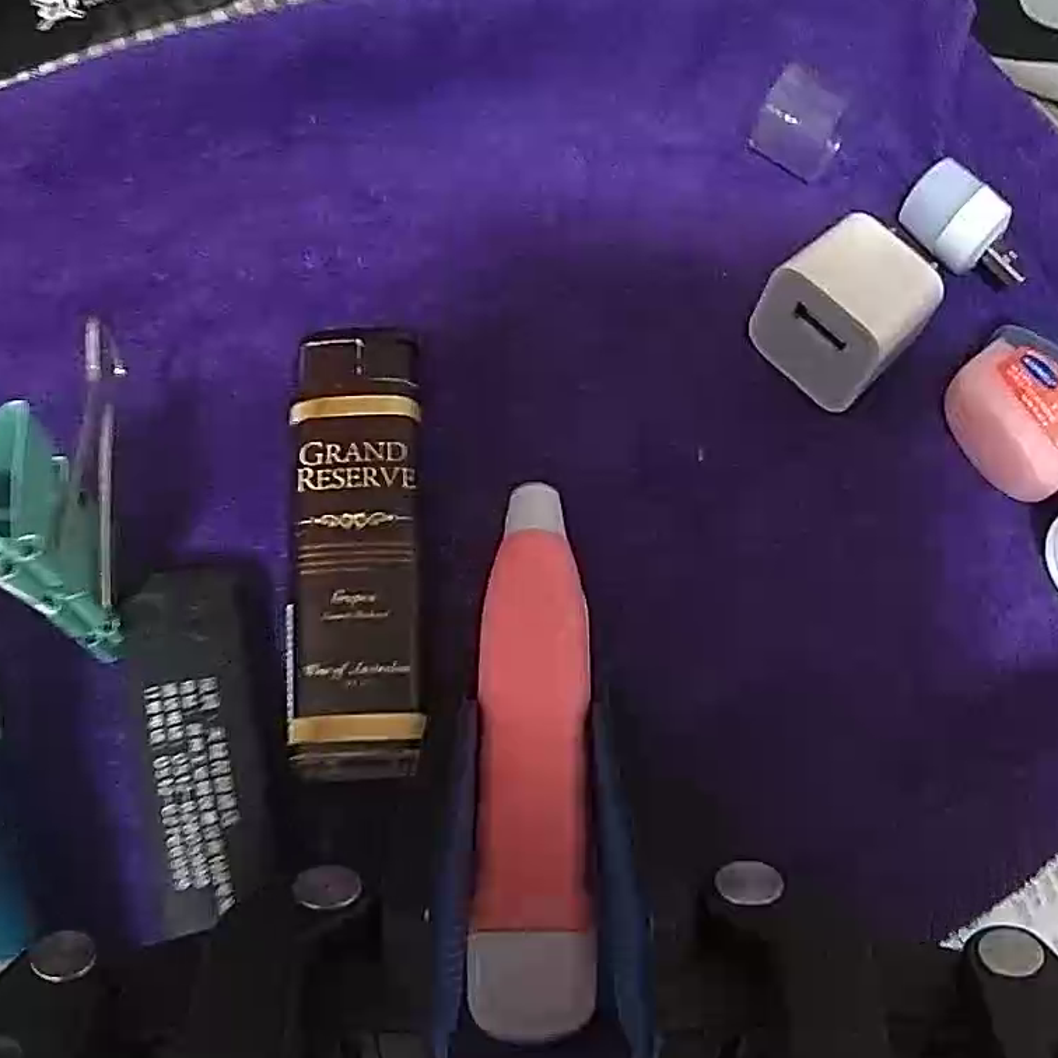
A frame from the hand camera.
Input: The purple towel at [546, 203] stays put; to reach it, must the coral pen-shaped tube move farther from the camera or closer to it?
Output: Farther
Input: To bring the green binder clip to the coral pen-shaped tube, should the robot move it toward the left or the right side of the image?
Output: Right
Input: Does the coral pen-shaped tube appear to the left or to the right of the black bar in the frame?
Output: Right
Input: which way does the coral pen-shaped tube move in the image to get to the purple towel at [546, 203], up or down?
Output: Up
